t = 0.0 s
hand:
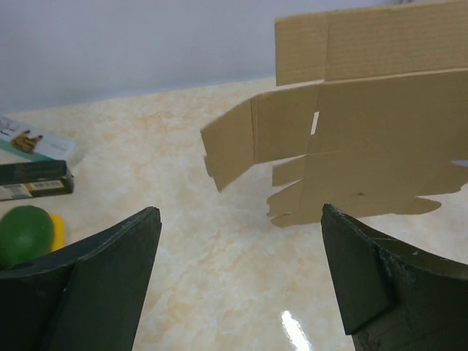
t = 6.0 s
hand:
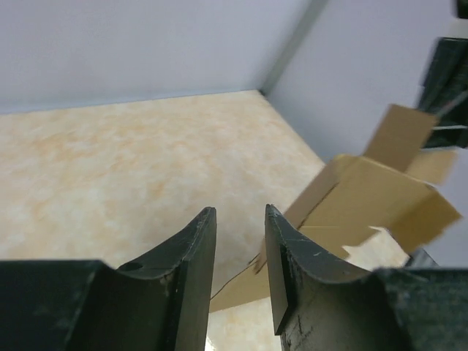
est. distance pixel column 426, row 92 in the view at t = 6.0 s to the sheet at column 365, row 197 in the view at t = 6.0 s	12.1 centimetres
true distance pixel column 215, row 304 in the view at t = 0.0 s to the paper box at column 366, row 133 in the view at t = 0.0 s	33.4 centimetres
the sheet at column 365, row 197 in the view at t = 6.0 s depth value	28.6 centimetres
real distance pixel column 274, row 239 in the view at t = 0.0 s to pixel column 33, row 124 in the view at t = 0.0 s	53.9 centimetres
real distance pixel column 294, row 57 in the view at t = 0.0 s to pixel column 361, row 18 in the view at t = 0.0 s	5.0 centimetres
